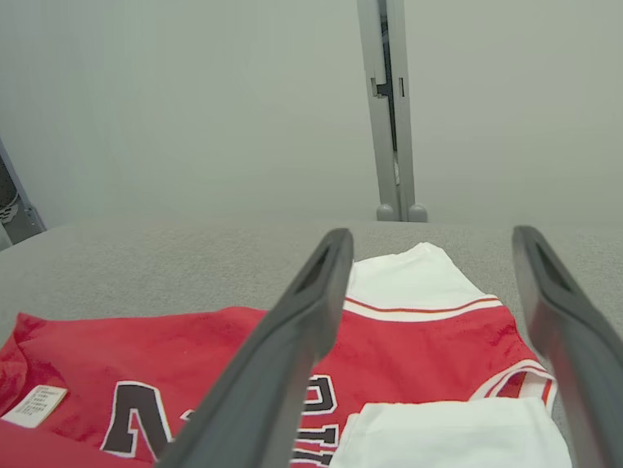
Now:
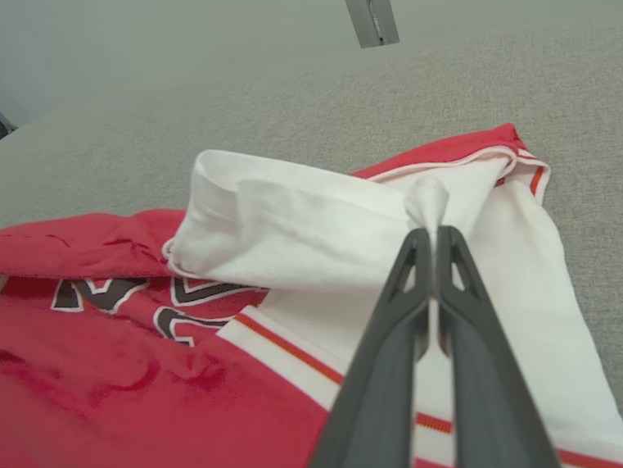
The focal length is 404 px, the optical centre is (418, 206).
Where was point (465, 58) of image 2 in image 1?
[484, 257]
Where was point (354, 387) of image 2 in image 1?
on the gripper
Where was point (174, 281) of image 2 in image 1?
hidden
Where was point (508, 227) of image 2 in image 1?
[526, 432]
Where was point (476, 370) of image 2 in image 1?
on the gripper
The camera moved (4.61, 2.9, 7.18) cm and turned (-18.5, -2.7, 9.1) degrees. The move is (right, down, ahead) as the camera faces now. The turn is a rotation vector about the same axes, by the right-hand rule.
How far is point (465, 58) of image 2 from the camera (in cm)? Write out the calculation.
Same point in image 1: (484, 257)
Lens distortion: small
Corrected for the turn = (484, 257) rotated by (18.5, 2.7, -9.1) degrees = (502, 113)
Disparity in y = 113 - 58 = 55 px
Pixels from centre = 113 - 206 = -93 px
Depth = (focal length * move down - pixels from centre * move ahead) / disparity = (404 * 2.9 - (-93) * 7.18) / 55 = (1171.6 - (-667.74)) / 55 = 1839.34 / 55 = 33.4 cm
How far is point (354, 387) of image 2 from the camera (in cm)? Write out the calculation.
Same point in image 1: it moves with the camera, so can't triangulate
Estimated depth ≈ 6.3 cm
